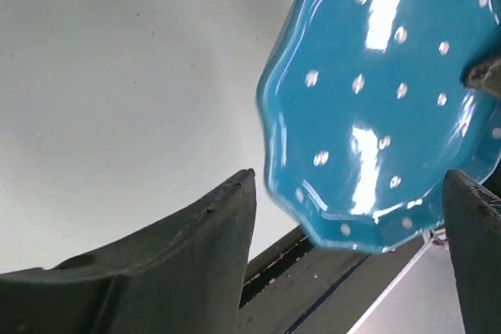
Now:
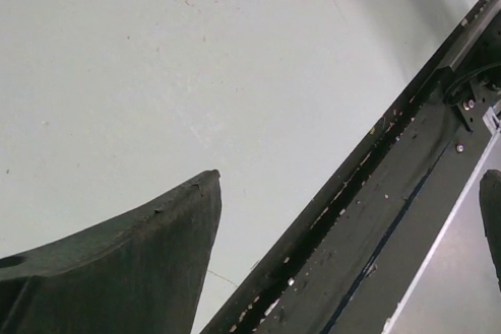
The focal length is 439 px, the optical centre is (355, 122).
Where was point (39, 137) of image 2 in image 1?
[29, 148]
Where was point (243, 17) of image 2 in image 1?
[235, 89]
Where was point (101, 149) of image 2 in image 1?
[78, 171]
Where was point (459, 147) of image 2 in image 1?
[392, 247]
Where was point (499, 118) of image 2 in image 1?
[435, 230]
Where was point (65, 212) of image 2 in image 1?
[26, 220]
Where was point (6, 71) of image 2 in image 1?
[24, 86]
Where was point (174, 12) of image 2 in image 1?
[179, 71]
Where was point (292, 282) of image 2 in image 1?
out of view
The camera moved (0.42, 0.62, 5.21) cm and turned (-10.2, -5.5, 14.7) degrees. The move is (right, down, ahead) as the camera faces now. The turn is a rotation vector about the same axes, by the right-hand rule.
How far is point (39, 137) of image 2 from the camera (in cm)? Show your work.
In image 1: (29, 148)
Lens distortion: small
Corrected for the turn = (29, 148) rotated by (10.2, 5.5, -14.7) degrees = (99, 142)
Disparity in x = 99 − 39 = 60 px
Pixels from centre = 99 − 355 = -256 px
Depth = (focal length × move right − pixels from centre × move ahead) ÷ disparity = (439 × 0.42 − (-256) × 5.21) ÷ 60 = (184.38 − (-1333.76)) ÷ 60 = 1518.14 ÷ 60 = 25.3 cm
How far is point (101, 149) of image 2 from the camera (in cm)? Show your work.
In image 1: (78, 171)
Lens distortion: small
Corrected for the turn = (78, 171) rotated by (10.2, 5.5, -14.7) degrees = (147, 152)
Disparity in x = 147 − 101 = 46 px
Pixels from centre = 147 − 355 = -208 px
Depth = (focal length × move right − pixels from centre × move ahead) ÷ disparity = (439 × 0.42 − (-208) × 5.21) ÷ 46 = (184.38 − (-1083.68)) ÷ 46 = 1268.06 ÷ 46 = 27.6 cm
